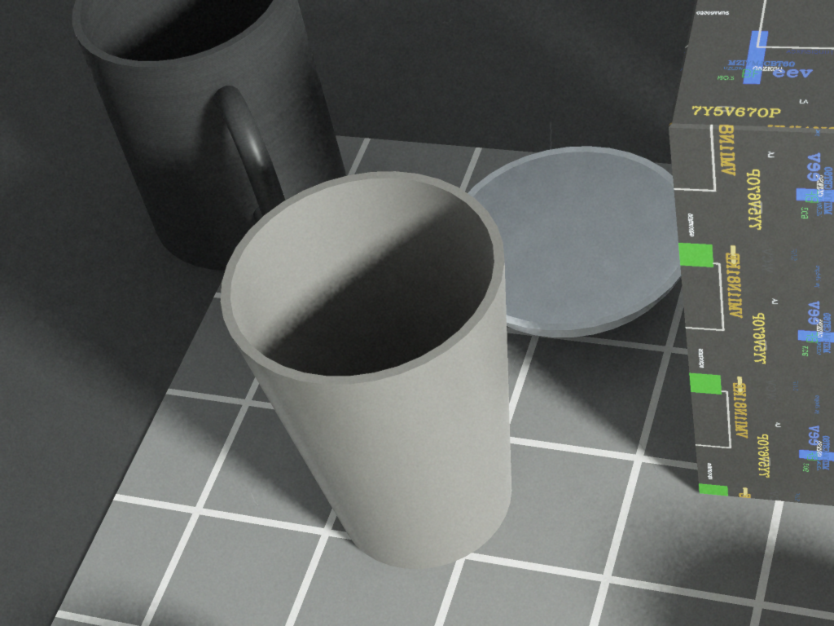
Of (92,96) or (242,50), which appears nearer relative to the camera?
(242,50)

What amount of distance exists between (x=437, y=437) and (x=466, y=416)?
0.035 ft

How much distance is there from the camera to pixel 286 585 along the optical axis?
56.6 centimetres

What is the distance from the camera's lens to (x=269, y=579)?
56.9 cm

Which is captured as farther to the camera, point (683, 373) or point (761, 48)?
point (683, 373)

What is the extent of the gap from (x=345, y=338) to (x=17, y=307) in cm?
18.0

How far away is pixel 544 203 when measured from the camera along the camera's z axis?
2.136 ft

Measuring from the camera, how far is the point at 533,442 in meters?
0.588

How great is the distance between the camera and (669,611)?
0.534m

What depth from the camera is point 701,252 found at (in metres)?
0.474

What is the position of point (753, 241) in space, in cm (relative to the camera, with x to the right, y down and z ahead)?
(9.3, -2.0, 46.6)

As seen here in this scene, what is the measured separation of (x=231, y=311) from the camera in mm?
496

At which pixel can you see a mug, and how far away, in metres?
[210,111], 0.609 metres

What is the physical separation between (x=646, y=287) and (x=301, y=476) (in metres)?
0.143

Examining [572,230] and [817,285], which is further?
[572,230]

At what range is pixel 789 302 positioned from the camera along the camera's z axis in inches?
18.93

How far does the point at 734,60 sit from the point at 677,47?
10.49 inches

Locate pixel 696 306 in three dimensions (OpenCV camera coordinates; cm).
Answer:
(8.1, -0.2, 49.1)
